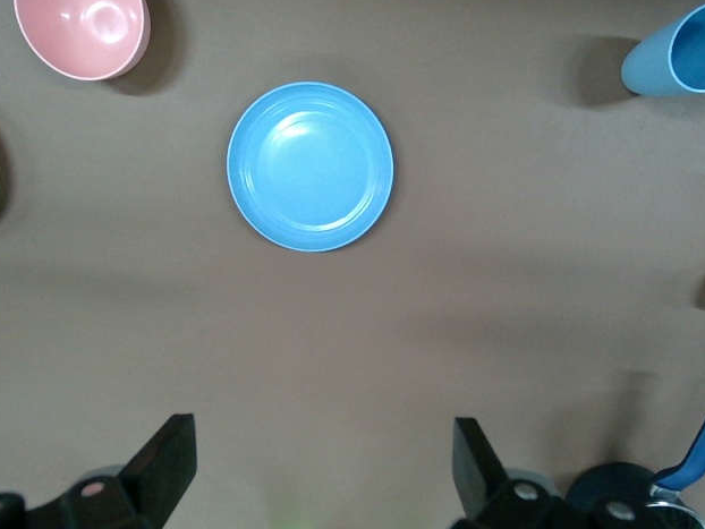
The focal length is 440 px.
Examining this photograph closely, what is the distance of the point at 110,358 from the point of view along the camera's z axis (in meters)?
0.624

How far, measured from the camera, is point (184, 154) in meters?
0.549

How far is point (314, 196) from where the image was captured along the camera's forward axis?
1.799ft

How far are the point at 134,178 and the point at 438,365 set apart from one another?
47.1cm

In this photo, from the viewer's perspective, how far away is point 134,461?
0.119 metres

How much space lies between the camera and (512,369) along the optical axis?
605 millimetres

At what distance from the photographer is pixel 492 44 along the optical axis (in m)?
0.504

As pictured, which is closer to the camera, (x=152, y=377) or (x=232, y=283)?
(x=232, y=283)

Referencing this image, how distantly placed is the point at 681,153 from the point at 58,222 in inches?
31.25

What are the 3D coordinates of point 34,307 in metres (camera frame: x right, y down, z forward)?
(-0.442, 0.060, 0.608)

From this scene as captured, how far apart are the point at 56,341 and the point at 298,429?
367mm

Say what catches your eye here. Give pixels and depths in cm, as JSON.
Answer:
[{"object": "light blue plate", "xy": [311, 167], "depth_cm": 54.1}]

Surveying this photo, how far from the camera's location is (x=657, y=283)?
0.567 meters

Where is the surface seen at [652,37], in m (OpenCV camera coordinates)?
(0.314, -0.238, 0.453)

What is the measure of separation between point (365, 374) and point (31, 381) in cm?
48.7

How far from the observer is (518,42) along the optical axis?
1.648ft

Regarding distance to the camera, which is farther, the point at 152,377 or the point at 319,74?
the point at 152,377
